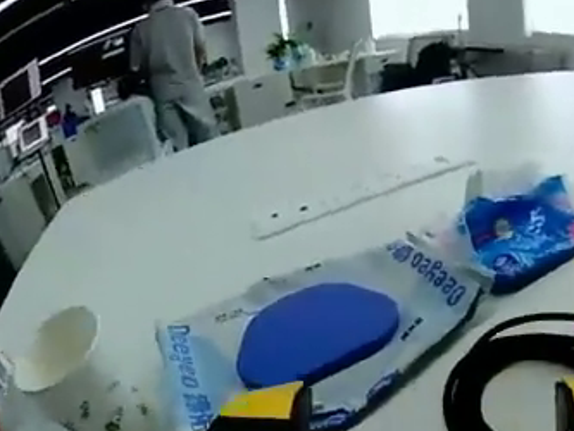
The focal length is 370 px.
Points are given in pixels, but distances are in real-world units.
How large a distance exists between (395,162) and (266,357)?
352 mm

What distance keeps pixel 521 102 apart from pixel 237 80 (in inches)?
111.56

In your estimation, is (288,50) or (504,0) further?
(288,50)

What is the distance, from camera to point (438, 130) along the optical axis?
0.58 m

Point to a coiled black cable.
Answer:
[538, 387]

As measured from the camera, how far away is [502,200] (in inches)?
10.18

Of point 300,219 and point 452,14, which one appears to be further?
point 452,14

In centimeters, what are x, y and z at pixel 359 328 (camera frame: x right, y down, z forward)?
(4.3, 7.0, 21.6)

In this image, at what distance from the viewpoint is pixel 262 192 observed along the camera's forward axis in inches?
19.59

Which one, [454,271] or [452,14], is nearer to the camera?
[454,271]

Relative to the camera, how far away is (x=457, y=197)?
356 mm

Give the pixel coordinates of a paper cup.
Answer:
[85, 378]

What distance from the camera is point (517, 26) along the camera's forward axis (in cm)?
211.8

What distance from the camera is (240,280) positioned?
32.5 cm

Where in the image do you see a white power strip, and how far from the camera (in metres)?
(361,190), 0.427 metres

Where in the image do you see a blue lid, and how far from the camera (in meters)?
(318, 331), 0.222 meters

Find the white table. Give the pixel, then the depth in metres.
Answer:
[352, 138], 0.632 metres

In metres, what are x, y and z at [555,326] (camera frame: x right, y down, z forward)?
(0.164, 0.072, 0.176)

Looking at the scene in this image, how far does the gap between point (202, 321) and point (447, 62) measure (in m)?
2.56

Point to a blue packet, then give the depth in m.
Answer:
[523, 228], 0.251 m

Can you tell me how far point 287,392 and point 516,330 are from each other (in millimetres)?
165

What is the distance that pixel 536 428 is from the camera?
0.416 feet

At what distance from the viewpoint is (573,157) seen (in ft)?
1.24
